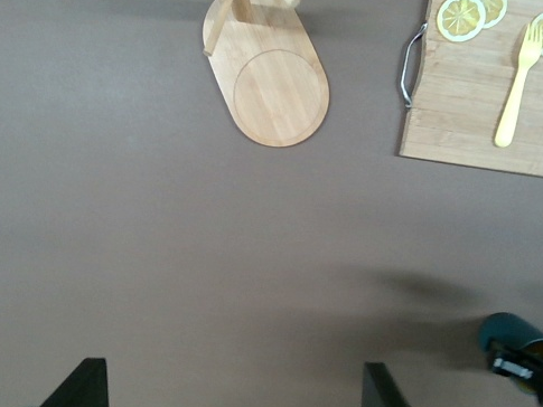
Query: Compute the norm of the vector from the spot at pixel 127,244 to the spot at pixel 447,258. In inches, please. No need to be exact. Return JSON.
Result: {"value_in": 18}
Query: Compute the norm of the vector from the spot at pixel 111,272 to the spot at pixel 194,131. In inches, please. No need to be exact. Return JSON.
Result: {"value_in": 10}
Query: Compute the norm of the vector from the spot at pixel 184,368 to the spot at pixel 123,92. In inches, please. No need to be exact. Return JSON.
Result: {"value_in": 16}
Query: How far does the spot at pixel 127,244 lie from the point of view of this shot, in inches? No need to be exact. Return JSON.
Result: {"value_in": 25}
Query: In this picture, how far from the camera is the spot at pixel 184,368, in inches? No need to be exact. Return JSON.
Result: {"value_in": 26}
